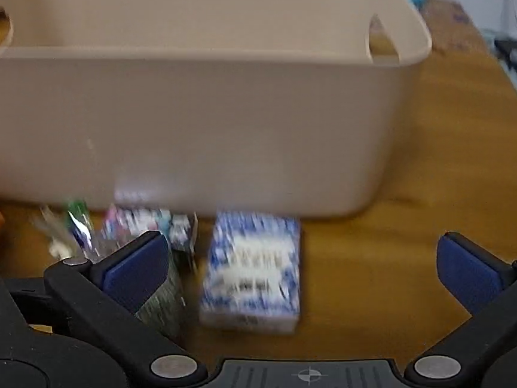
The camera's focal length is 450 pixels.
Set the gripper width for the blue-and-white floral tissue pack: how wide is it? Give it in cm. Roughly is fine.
5
